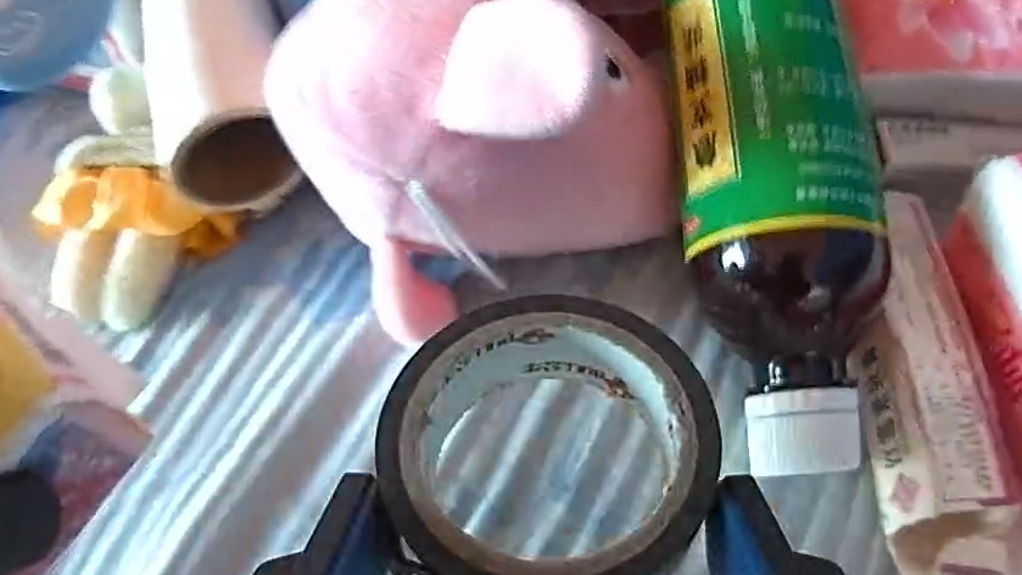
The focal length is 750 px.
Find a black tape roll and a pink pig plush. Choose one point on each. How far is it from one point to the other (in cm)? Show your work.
Black tape roll: at (513, 339), depth ≈ 13.1 cm
Pink pig plush: at (540, 163), depth ≈ 18.4 cm
Gap in the image plane ≈ 4.0 cm
Depth gap = 18.4 - 13.1 = 5.3 cm
Total distance = √(gap in the image plane² + depth gap²) = √(4.0² + 5.3²) = 6.6 cm
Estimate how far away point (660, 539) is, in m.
0.106
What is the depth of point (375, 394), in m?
0.184
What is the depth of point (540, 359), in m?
0.134
